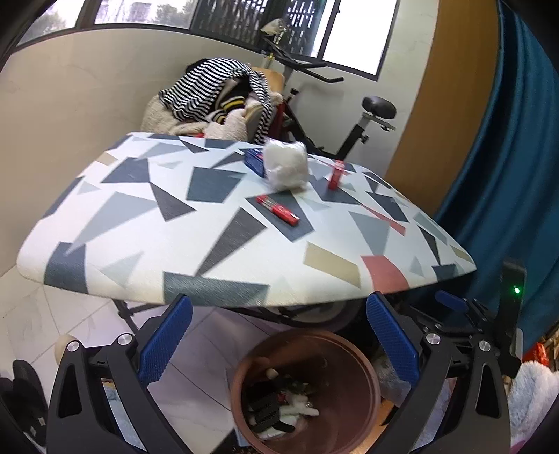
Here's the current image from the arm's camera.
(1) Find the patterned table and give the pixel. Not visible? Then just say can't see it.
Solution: (196, 244)
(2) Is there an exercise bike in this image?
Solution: Yep
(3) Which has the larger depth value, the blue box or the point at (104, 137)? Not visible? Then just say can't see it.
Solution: point at (104, 137)
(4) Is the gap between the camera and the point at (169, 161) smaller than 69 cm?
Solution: Yep
